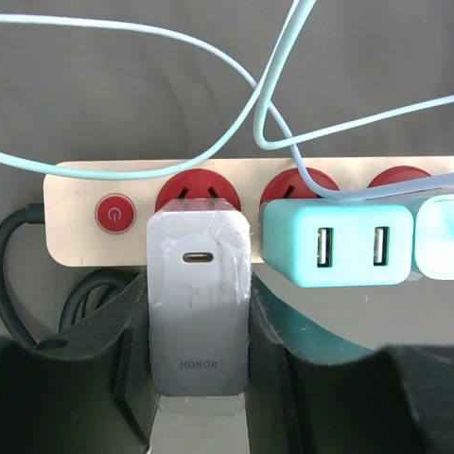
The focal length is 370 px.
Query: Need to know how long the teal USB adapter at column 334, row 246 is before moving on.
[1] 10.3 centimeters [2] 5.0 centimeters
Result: [2]
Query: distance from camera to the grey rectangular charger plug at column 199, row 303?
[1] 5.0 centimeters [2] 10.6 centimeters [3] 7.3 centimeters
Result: [2]
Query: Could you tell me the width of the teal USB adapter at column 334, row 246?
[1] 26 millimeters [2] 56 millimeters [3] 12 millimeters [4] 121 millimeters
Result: [1]
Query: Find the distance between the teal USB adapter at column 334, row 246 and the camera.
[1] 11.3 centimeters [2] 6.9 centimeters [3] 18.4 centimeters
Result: [1]
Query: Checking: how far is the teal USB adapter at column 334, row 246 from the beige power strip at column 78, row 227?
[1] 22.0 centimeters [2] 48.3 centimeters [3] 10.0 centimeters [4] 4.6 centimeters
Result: [3]
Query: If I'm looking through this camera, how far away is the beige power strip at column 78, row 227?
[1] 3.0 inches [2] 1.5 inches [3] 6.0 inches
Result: [3]
